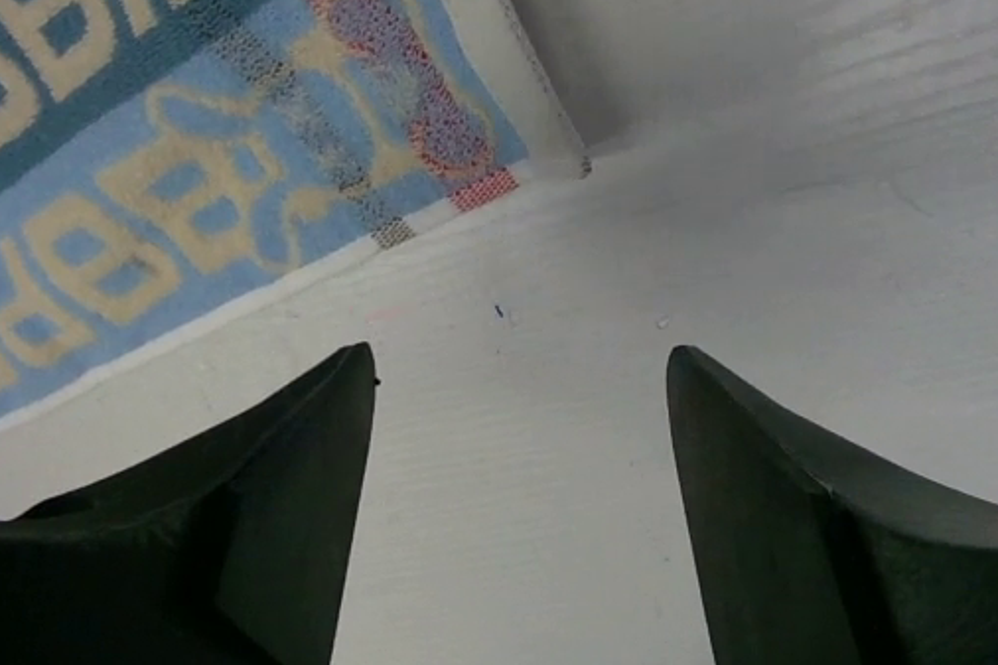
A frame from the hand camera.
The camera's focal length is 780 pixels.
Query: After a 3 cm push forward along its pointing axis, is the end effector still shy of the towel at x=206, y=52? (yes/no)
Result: Yes
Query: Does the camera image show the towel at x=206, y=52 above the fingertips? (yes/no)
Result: Yes
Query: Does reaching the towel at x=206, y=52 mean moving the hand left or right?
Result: left
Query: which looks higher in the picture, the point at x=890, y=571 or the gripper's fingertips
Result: The gripper's fingertips
